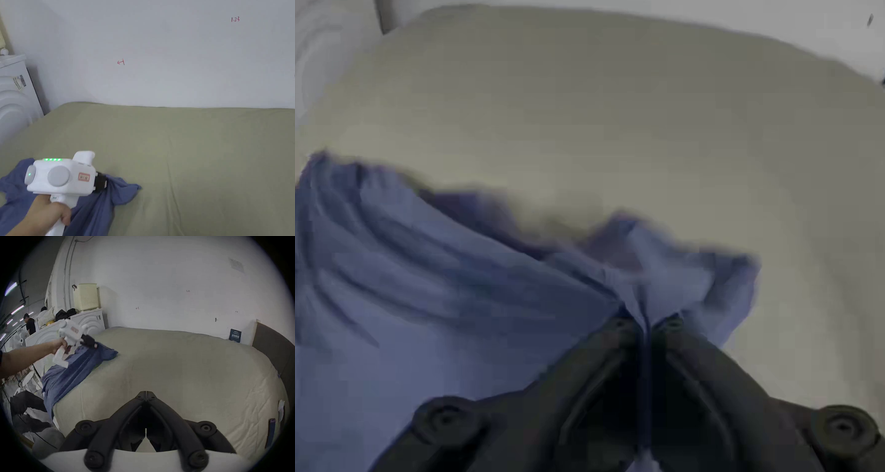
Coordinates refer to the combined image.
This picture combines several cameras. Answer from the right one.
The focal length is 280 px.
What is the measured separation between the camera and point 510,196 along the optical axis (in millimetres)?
247

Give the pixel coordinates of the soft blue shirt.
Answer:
[422, 302]

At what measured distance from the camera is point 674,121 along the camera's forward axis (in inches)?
12.09

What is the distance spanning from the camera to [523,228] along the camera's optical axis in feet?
0.75

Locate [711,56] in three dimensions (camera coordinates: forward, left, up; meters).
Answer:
(0.431, -0.224, 0.345)

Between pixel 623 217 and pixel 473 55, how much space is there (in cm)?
39.9

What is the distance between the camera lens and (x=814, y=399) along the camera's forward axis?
152 millimetres

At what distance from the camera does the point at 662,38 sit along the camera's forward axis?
1.520 ft

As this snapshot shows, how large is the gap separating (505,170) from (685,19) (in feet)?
2.28

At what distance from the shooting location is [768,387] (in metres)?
0.16

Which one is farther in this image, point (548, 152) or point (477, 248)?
point (548, 152)

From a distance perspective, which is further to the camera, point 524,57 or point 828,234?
point 524,57

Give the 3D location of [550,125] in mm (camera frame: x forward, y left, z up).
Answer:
(297, 47, 119)

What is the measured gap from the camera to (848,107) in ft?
1.25

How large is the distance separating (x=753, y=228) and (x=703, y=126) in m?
0.15

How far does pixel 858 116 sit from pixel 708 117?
423 millimetres

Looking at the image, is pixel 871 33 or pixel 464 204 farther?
pixel 871 33

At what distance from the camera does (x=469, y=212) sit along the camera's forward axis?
0.23 m
